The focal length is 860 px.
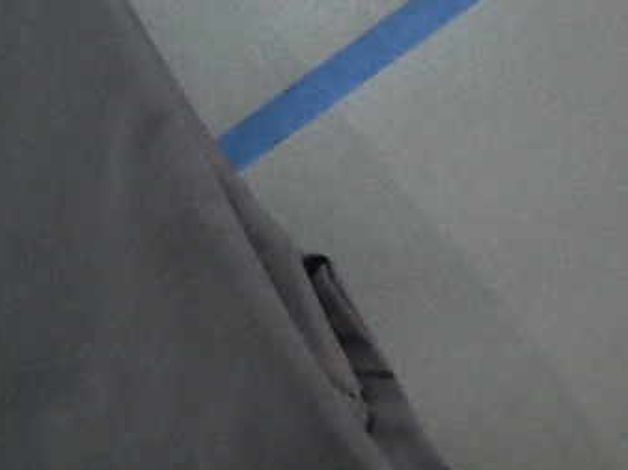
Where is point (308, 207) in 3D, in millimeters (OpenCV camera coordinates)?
(-1, -6, 198)

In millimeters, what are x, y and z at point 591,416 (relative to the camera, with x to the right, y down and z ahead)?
(57, 37, 170)

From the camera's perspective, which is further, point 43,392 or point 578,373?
point 43,392

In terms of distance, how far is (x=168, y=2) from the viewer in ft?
0.73

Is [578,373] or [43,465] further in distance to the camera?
[43,465]

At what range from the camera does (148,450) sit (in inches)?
7.40

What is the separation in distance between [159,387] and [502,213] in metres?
0.08

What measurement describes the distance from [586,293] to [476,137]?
43 mm

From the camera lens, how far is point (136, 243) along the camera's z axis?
19.9cm

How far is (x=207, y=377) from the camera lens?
0.619ft

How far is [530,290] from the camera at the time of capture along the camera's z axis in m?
0.18

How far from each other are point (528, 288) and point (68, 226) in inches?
4.15

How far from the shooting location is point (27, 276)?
205 millimetres

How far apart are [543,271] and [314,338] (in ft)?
0.17

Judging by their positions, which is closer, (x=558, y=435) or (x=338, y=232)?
(x=558, y=435)

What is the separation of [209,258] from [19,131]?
2.36 inches

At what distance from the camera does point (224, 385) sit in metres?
0.19

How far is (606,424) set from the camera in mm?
168

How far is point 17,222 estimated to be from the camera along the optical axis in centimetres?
21.0

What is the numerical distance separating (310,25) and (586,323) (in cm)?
9.6

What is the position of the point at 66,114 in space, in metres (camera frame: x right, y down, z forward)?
(-0.058, -0.028, 0.213)
